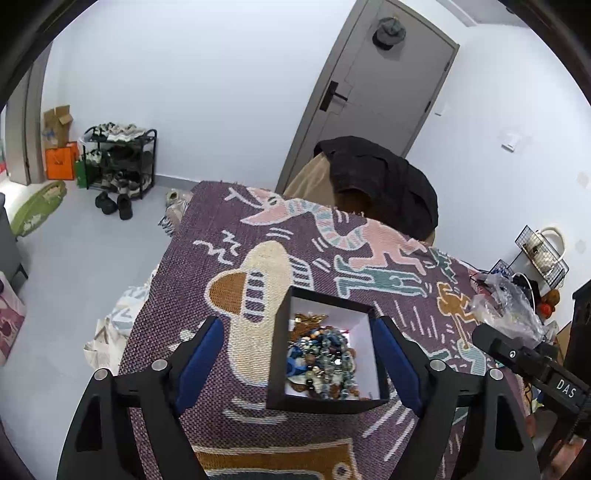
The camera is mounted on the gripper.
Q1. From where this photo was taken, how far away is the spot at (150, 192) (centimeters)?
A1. 145.4 centimeters

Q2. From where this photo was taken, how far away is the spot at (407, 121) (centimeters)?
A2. 137.3 centimeters

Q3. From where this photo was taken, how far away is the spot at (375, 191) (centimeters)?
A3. 63.0 centimeters

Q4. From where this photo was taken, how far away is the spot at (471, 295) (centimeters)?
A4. 49.1 centimeters

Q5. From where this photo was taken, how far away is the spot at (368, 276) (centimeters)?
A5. 38.6 centimeters

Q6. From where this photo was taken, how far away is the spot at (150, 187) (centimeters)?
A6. 148.7 centimeters

